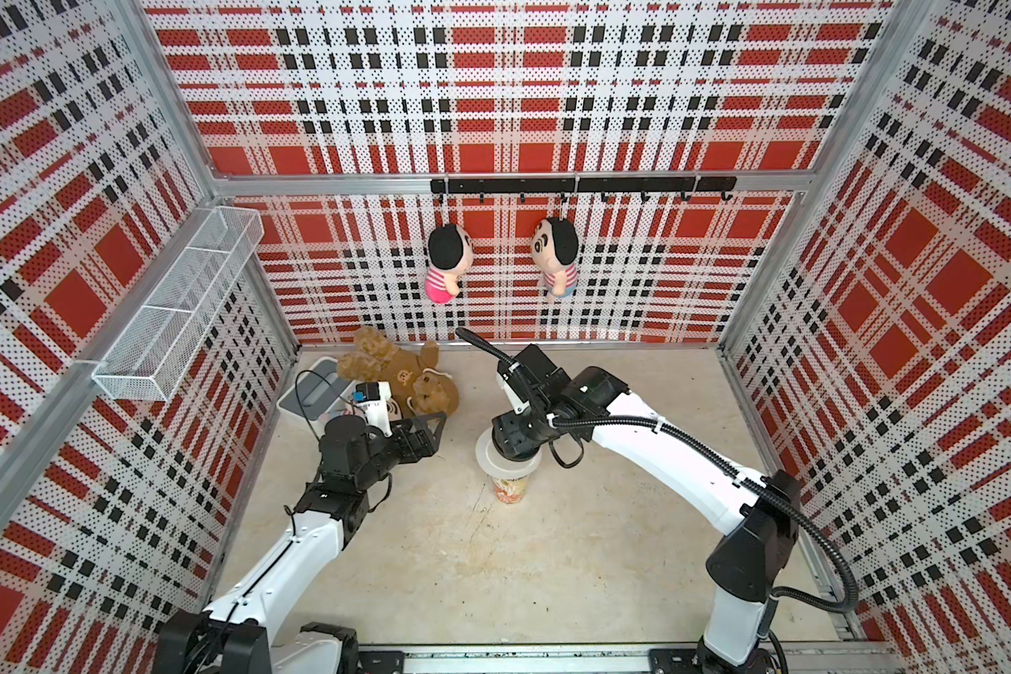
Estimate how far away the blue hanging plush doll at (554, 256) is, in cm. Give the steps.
Endpoints: (554, 217), (554, 294)
Real size ≈ 15.7 cm
Size in the image = 294 − 217 = 77 px
Focal length ≈ 460 px
Distance from the camera = focal length × real size / size in the image = 460 × 15.7 / 77 = 93.8 cm
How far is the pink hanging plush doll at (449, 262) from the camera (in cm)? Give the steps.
Endpoints: (449, 222), (449, 303)
Real size ≈ 16.7 cm
Size in the image = 303 − 222 = 81 px
Distance from the camera = focal length × real size / size in the image = 460 × 16.7 / 81 = 94.8 cm
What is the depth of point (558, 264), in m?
0.95
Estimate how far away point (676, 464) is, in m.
0.50
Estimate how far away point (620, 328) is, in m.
1.27
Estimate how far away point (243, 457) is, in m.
1.06
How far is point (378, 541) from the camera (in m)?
0.92
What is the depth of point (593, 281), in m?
1.15
